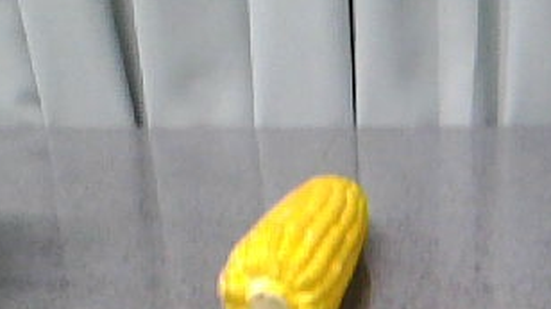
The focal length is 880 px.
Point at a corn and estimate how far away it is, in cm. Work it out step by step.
Pixel: (287, 275)
Endpoints: (248, 233), (347, 282)
Size in pixels = √((347 − 248)² + (282 − 233)²) = 110 px
Actual size ≈ 4.9 cm
Distance = focal length × actual size / size in pixels = 880 × 4.9 / 110 = 39.2 cm
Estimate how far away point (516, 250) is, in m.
0.487
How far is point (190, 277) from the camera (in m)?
0.463
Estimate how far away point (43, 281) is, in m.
0.467
